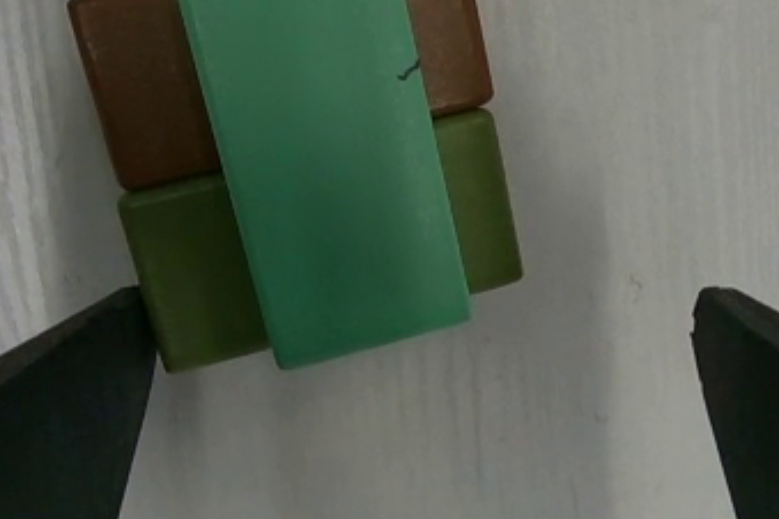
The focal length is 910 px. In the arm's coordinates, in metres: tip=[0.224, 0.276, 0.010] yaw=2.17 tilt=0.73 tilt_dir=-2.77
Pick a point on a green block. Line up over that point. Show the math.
Green block: at (297, 19)
Where the gripper would land: (432, 286)
Gap right in the picture ≈ -0.021 m
Gap up in the picture ≈ 0.044 m
Picture right, in the arm's axes = (cos(yaw), sin(yaw)) = (cos(2.17), sin(2.17)) = (-0.564, 0.826)
Picture up, in the arm's axes = (-sin(yaw), cos(yaw)) = (-0.826, -0.564)
Move = gap right * picture right + gap up * picture up = -0.021 * (-0.564, 0.826) + 0.044 * (-0.826, -0.564) = (-0.024, -0.042) m
Goal = tip + move = (0.224, 0.276) + (-0.024, -0.042) = (0.200, 0.234) m
Length of the move = sqrt((-0.024)^2 + (-0.042)^2) = 0.048 m
Lined up before moving (within 0.02 m)? 0.048 >= 0.02, so no
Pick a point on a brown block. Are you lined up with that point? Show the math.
Brown block: at (129, 26)
Where the gripper would land: (432, 286)
Gap right in the picture ≈ -0.045 m
Gap up in the picture ≈ 0.043 m
Picture right, in the arm's axes = (cos(yaw), sin(yaw)) = (cos(2.17), sin(2.17)) = (-0.564, 0.826)
Picture up, in the arm's axes = (-sin(yaw), cos(yaw)) = (-0.826, -0.564)
Move = gap right * picture right + gap up * picture up = -0.045 * (-0.564, 0.826) + 0.043 * (-0.826, -0.564) = (-0.010, -0.061) m
Goal = tip + move = (0.224, 0.276) + (-0.010, -0.061) = (0.214, 0.215) m
Length of the move = sqrt((-0.010)^2 + (-0.061)^2) = 0.062 m
Lined up (within 0.02 m)? 0.062 >= 0.02, so no
